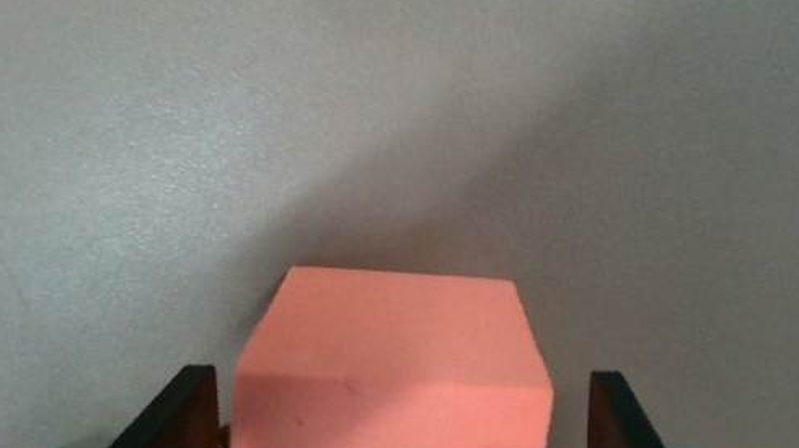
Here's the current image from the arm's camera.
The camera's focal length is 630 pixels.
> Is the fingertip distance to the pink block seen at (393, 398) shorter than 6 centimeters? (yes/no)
Yes.
